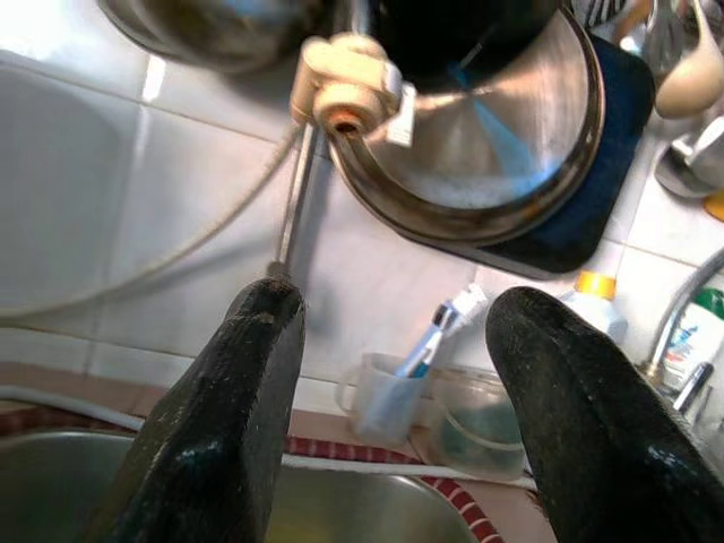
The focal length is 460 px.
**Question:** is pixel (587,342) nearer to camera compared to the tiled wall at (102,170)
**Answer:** yes

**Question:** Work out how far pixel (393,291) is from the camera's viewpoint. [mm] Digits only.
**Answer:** 511

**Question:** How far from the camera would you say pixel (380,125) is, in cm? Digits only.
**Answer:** 28

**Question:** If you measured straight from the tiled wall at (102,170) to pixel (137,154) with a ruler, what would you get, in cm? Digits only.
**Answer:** 4

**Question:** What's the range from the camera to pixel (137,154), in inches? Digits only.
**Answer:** 17

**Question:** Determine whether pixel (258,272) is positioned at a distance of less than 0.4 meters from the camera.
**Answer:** no

